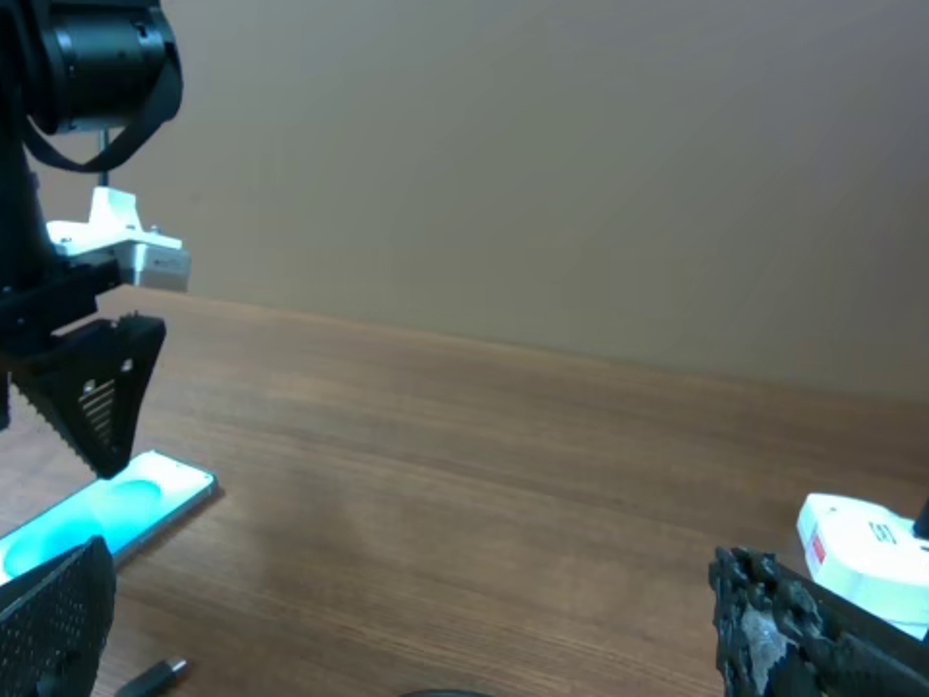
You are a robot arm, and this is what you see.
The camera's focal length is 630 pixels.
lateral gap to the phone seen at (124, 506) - Left by 0.181 metres.
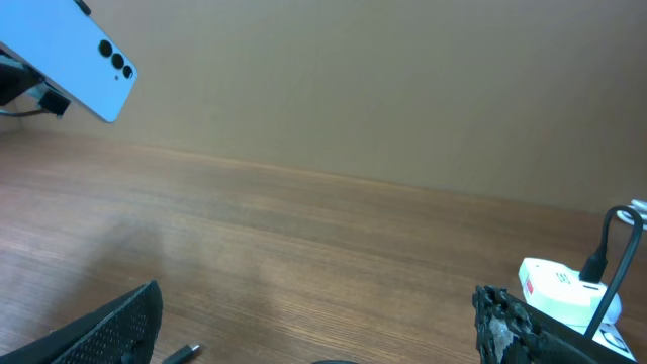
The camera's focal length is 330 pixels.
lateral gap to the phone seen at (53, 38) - Left by 0.215 metres.
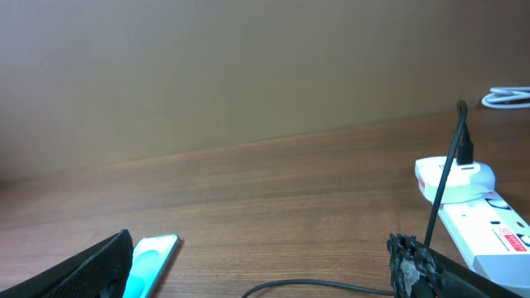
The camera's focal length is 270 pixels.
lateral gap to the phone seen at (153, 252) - Left by 0.154 metres.
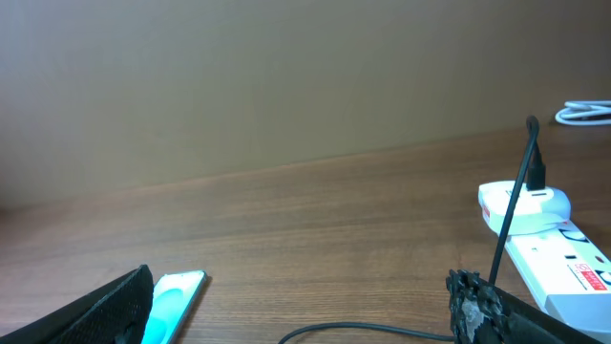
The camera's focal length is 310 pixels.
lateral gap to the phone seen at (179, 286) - Left by 0.154 metres.
